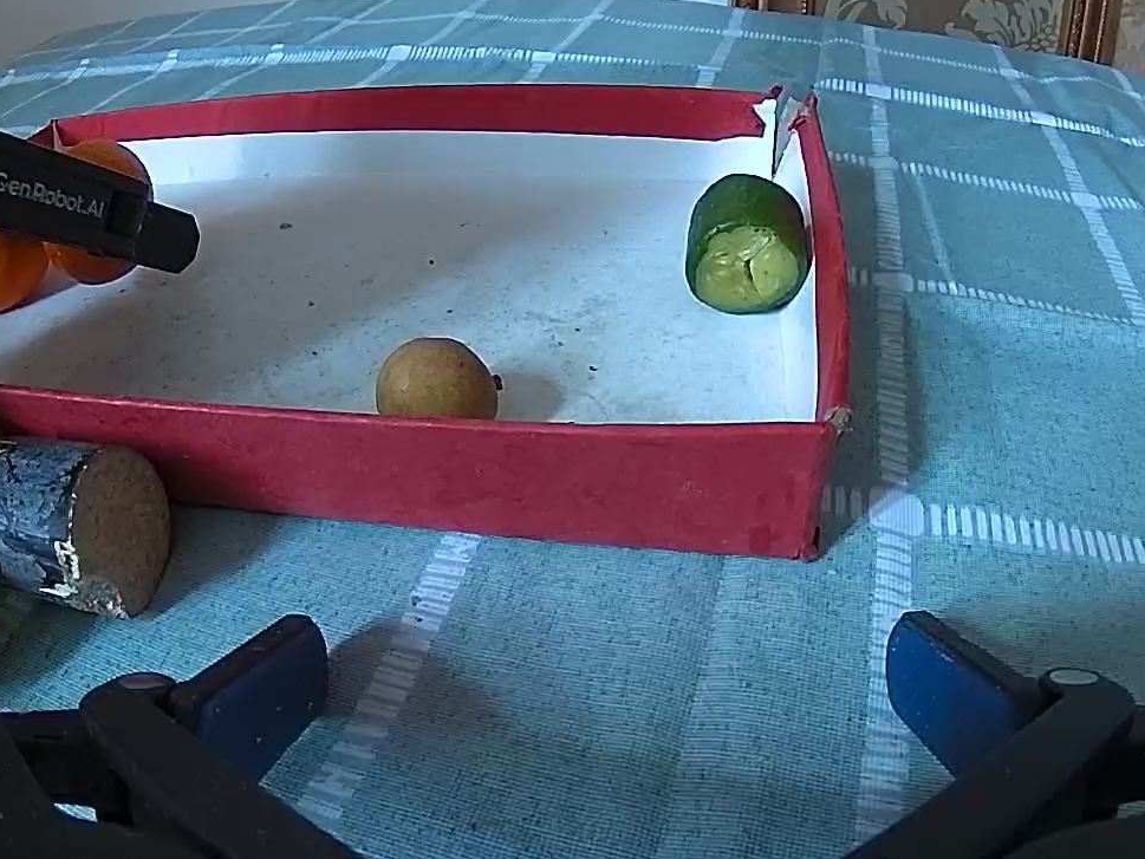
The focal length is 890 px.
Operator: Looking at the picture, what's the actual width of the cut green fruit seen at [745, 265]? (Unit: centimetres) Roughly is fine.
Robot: 3 centimetres.
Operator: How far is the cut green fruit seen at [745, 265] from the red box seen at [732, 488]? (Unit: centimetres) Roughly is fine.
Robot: 9 centimetres.
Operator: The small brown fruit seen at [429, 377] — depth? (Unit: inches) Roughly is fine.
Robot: 7 inches.
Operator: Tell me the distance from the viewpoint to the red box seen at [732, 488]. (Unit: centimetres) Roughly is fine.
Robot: 16 centimetres.
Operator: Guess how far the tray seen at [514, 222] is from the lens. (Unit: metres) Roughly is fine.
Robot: 0.29 metres.
